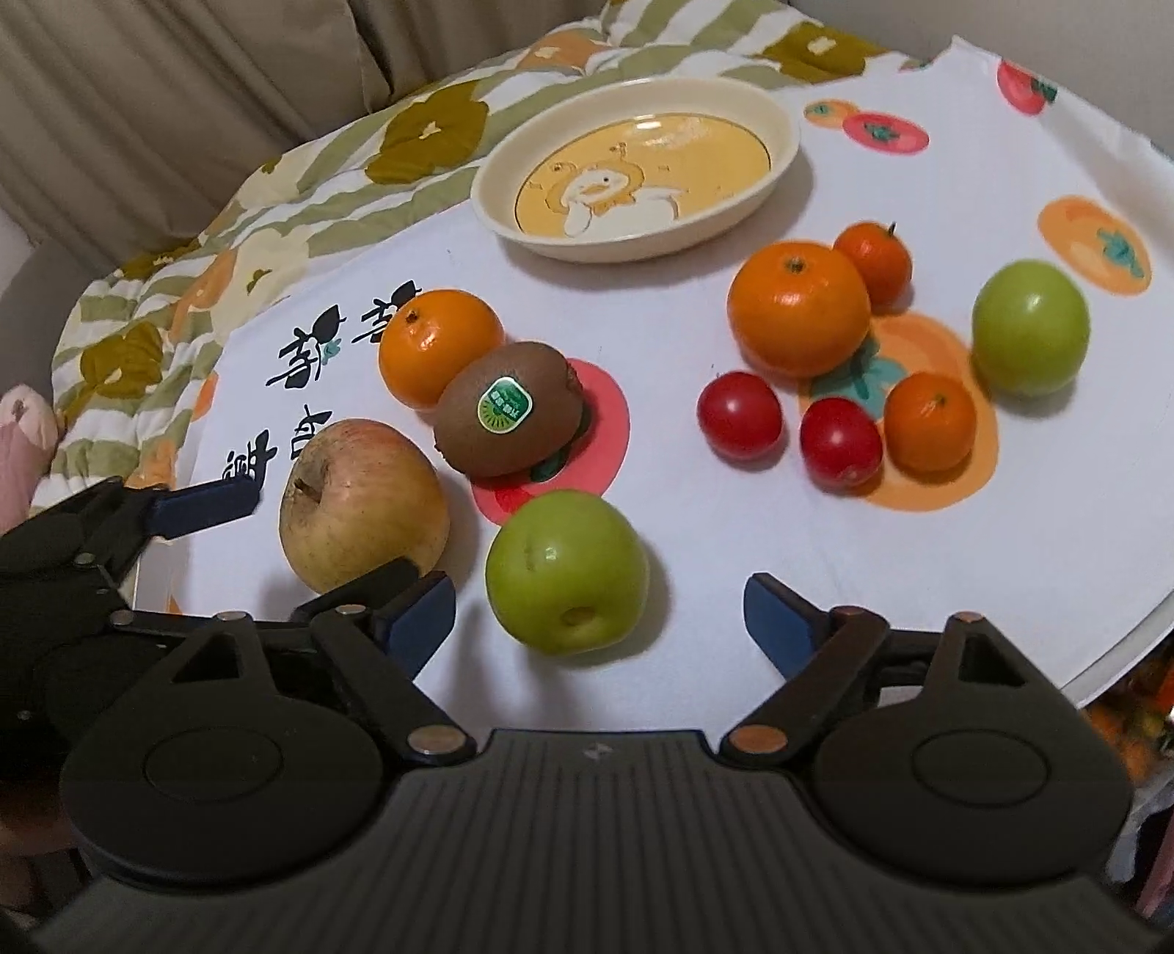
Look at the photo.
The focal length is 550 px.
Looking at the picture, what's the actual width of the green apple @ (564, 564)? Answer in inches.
About 2.1 in across.
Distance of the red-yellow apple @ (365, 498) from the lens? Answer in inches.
The depth is 7.1 in.
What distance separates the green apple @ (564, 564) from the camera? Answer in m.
Maybe 0.162 m.
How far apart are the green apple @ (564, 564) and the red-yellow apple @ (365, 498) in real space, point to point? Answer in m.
Around 0.076 m.
